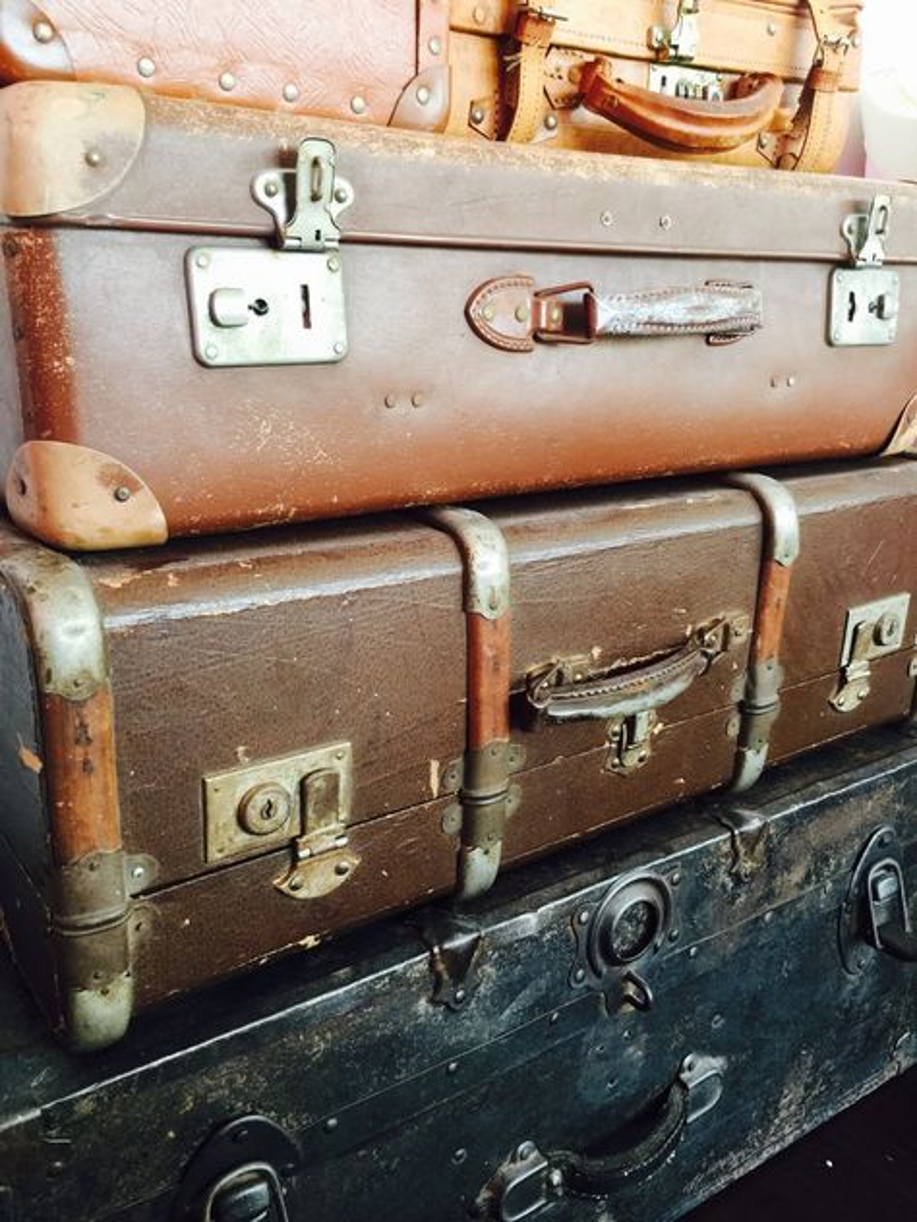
Please tell me the depth of the silver latch seen at (281, 277) as seen from the camera. Answer in inches.
=> ~27.4 in.
What's the end-to-end length of the silver latch seen at (281, 277)? Answer in inches.
=> ~3.9 in.
Depth of the leather handle seen at (608, 314) from the viewer? Answer in inches.
=> ~30.5 in.
